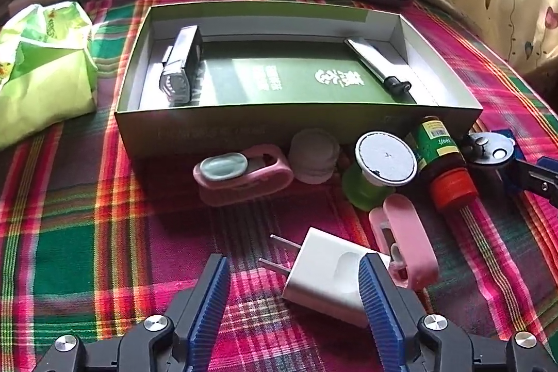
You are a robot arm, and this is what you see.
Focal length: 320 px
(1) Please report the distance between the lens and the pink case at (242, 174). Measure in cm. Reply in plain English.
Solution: From where the picture was taken, the pink case at (242, 174) is about 15.1 cm away.
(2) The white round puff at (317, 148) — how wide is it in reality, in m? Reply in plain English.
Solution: The width of the white round puff at (317, 148) is 0.026 m.
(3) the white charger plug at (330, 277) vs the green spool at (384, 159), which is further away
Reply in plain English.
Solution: Seen from the camera, of the white charger plug at (330, 277) and the green spool at (384, 159) the further one is the green spool.
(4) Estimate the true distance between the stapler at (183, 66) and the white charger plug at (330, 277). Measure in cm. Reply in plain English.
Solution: The distance separating the stapler at (183, 66) and the white charger plug at (330, 277) is roughly 15.0 cm.
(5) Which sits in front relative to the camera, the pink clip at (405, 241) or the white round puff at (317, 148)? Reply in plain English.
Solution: In the depth comparison of the pink clip at (405, 241) and the white round puff at (317, 148), the closer one is the pink clip.
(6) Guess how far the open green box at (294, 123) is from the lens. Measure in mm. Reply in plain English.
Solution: From the lens, the open green box at (294, 123) is about 173 mm away.
